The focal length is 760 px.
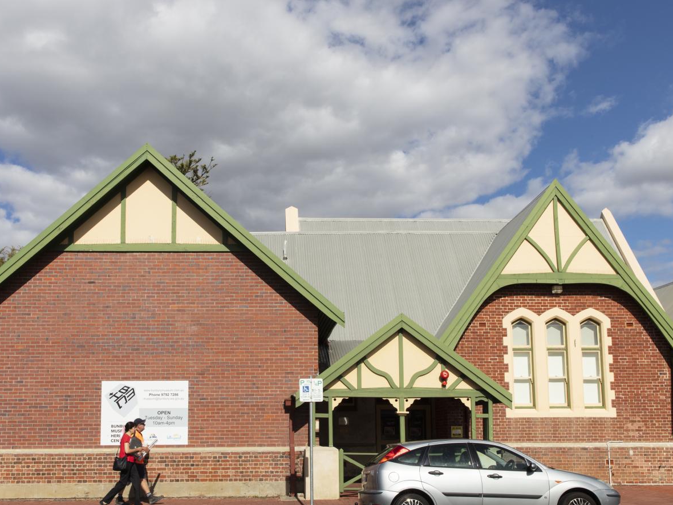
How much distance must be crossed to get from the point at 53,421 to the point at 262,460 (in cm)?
446

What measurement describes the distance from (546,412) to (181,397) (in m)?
8.85

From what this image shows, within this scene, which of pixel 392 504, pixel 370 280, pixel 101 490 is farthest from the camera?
pixel 370 280

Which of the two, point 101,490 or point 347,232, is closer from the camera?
point 101,490

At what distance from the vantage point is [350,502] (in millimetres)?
15150

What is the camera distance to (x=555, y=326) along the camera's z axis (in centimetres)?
1953

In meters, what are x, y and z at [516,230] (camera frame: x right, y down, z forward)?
(4.56, -0.55, 19.59)

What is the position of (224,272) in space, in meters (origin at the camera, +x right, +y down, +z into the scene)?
(-2.46, 0.44, 16.65)

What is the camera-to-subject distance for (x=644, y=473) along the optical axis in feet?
61.3

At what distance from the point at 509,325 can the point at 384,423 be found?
413cm

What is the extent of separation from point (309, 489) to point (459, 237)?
1140 cm

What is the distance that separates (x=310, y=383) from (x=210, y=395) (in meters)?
3.38

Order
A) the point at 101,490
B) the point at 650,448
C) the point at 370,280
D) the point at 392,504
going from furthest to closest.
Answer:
the point at 370,280 > the point at 650,448 > the point at 101,490 > the point at 392,504

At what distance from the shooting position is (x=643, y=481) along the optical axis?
61.2ft

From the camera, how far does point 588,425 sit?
18.8 m

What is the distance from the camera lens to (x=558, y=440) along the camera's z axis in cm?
1863

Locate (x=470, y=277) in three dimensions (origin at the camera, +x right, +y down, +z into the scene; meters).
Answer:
(3.83, 0.72, 21.97)

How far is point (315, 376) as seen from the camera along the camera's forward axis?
16320 mm

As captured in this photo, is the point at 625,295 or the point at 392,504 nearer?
the point at 392,504

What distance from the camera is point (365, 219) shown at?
26.0m

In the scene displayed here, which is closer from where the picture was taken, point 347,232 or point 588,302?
point 588,302

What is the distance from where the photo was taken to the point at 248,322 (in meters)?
16.5

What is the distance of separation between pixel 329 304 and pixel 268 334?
5.03 feet
